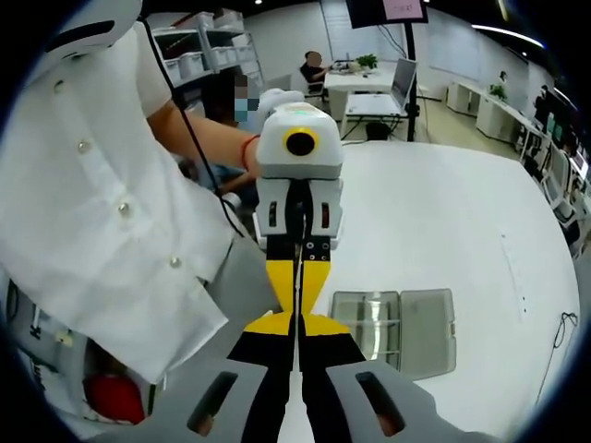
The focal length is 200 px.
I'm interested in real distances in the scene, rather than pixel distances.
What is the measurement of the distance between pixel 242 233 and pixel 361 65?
328.4cm

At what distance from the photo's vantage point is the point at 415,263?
0.36 metres

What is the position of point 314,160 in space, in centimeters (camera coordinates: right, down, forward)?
(1.6, -5.5, 15.7)

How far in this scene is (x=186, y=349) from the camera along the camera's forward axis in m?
0.20

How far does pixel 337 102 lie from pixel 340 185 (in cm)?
280.7

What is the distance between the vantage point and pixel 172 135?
25.6 centimetres

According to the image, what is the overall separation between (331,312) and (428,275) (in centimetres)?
22.2

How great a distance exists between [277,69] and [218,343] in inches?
181.41

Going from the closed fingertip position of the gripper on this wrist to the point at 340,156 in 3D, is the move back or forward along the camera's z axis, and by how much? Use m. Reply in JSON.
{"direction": "forward", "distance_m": 0.031}

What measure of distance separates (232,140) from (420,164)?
0.62m

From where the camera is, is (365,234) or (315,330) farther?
(365,234)

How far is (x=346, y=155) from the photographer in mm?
658

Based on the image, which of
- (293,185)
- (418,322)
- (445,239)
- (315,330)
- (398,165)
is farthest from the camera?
(398,165)

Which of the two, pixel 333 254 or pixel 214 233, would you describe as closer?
pixel 214 233

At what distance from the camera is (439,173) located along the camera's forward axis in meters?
0.51

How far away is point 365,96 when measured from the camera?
80.6 cm

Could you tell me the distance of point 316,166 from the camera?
0.16 m

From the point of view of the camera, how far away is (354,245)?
421mm

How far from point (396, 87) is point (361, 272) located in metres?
0.90

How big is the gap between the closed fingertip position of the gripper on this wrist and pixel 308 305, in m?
0.01

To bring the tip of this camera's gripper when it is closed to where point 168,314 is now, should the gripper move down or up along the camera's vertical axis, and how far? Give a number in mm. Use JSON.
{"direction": "down", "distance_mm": 42}

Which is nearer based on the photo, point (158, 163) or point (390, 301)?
point (158, 163)

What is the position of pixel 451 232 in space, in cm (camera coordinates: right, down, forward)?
(39.2, 1.6, 37.8)

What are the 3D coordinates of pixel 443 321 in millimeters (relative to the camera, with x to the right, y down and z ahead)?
(269, 174, 246)

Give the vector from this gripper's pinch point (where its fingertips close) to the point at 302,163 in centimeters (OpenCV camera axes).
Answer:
(0.2, -11.5, 3.5)

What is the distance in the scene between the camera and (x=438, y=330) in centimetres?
24.0

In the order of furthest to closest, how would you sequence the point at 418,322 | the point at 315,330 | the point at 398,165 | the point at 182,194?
the point at 398,165 → the point at 418,322 → the point at 182,194 → the point at 315,330
